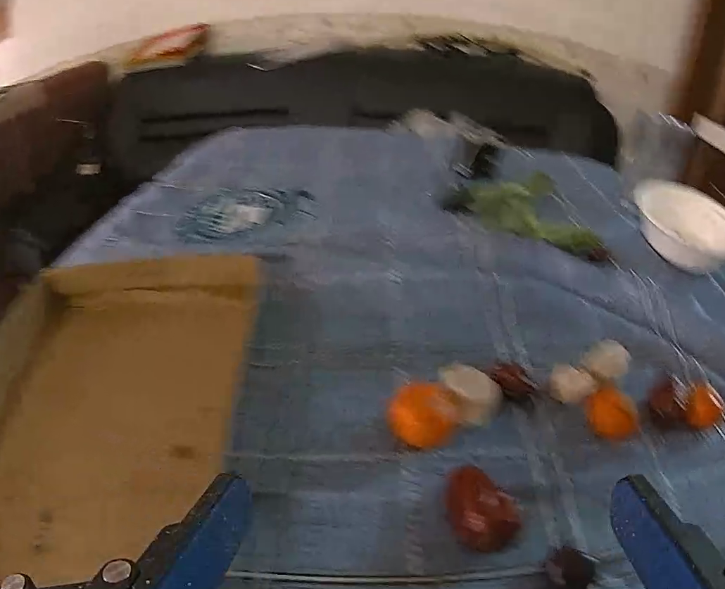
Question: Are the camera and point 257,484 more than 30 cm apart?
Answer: no

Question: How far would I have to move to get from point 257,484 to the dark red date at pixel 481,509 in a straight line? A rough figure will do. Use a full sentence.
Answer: The real-world distance between point 257,484 and the dark red date at pixel 481,509 is approximately 11 cm.

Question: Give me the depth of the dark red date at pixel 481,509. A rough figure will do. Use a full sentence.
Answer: The dark red date at pixel 481,509 sits 17 cm from the camera.

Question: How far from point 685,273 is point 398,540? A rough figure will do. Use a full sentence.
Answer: The actual distance between point 398,540 and point 685,273 is close to 43 cm.

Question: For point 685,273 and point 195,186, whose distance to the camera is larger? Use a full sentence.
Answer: For point 685,273 versus point 195,186, the deeper object is point 195,186.

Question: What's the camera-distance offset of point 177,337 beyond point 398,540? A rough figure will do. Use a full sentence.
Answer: The depth of point 177,337 minus the depth of point 398,540 comes out to 11 cm.

